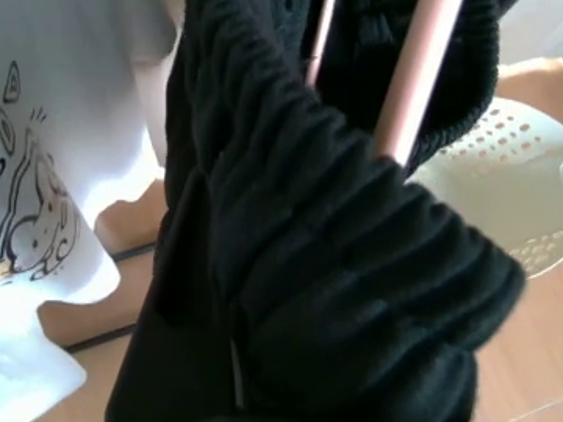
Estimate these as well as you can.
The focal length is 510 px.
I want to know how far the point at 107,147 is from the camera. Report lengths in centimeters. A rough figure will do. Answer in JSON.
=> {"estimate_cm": 63}
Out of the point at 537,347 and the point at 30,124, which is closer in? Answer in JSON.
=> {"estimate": "point at 30,124"}
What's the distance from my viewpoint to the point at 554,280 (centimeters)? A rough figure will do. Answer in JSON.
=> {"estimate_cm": 138}
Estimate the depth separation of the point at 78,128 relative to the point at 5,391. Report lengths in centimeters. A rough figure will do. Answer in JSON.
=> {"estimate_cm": 8}
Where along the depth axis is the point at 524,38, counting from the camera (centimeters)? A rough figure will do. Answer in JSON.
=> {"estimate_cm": 137}
